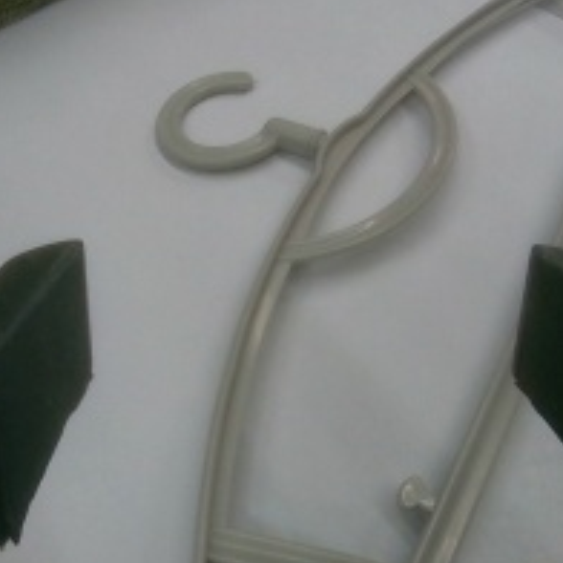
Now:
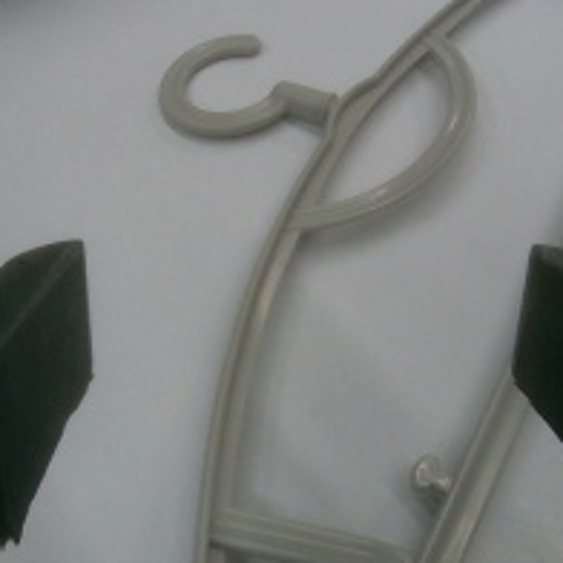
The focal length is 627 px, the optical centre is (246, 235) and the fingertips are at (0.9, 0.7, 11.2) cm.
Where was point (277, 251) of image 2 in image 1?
[270, 281]
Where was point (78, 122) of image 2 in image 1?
[77, 153]
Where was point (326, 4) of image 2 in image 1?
[315, 43]
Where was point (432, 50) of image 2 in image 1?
[416, 88]
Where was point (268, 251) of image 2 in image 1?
[261, 281]
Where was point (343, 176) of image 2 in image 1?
[332, 209]
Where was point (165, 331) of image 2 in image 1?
[161, 358]
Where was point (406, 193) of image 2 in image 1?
[393, 225]
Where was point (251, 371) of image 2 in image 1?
[245, 396]
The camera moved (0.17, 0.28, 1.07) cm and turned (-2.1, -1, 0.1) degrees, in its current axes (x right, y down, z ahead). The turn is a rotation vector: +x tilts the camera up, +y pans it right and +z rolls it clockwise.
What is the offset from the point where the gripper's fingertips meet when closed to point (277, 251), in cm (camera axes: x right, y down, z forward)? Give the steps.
In image 1: (270, 281)
Lens distortion: small
With the camera's turn undone = (270, 281) rotated by (2.1, 1, -0.1) degrees = (281, 258)
Disparity in y = 258 - 251 = 7 px, too small to triangulate
Depth ~ 22.0 cm
Right of the camera = (x - centre x) * depth / focal length = (277 - 246) * 22.0 / 627 = 1.1 cm
Down from the camera = (y - centre y) * depth / focal length = (251 - 235) * 22.0 / 627 = 0.6 cm
Offset = (right, down, depth) - fingertips = (1.1, 0.6, 22.0) - (0.9, 0.7, 11.2) = (0.2, -0.1, 10.8) cm
Between the fingers? no
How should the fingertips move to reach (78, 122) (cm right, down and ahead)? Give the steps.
In image 1: (77, 153)
Lens distortion: small, but the shift is too small to rely on once the turn is undone
Depth ~ 27.8 cm
Right of the camera = (x - centre x) * depth / focal length = (78 - 246) * 27.8 / 627 = -7.4 cm
Down from the camera = (y - centre y) * depth / focal length = (122 - 235) * 27.8 / 627 = -5.0 cm
Offset = (right, down, depth) - fingertips = (-7.4, -5.0, 27.8) - (0.9, 0.7, 11.2) = (-8.3, -5.7, 16.6) cm
Between the fingers? no
